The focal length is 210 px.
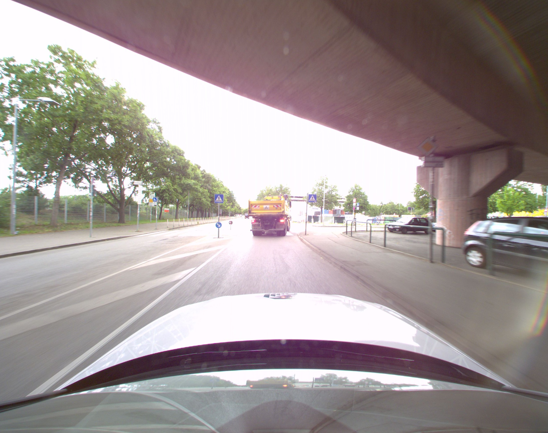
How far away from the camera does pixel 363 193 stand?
46.0 meters

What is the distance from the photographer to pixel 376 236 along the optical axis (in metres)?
14.0

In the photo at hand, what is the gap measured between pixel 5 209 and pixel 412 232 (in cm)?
2941

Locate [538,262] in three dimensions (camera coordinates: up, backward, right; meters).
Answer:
(-0.99, -4.39, 5.58)

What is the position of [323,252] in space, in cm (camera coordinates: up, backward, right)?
(-134, -743, 166)

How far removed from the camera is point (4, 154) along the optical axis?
40.5 feet

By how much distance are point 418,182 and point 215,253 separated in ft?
39.1

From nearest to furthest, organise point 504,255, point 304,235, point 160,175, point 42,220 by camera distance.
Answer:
point 504,255, point 304,235, point 42,220, point 160,175

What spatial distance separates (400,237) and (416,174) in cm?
412

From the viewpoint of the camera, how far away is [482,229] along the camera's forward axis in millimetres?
5750

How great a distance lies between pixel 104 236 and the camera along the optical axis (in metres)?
13.5

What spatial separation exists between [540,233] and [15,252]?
15.9m

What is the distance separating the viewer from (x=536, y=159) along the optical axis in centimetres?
1109

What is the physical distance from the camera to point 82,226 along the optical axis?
60.4 ft

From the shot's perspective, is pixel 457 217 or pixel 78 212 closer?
pixel 457 217

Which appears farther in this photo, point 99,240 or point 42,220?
point 42,220

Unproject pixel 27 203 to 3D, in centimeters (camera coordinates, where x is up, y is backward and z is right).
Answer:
(94, -1652, -2017)

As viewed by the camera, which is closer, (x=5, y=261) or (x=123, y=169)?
(x=5, y=261)

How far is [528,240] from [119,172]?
26.8 meters

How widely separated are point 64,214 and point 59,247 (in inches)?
602

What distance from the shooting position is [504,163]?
8.80m

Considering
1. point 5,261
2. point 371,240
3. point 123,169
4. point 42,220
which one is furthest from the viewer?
point 123,169

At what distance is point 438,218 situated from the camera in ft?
36.4
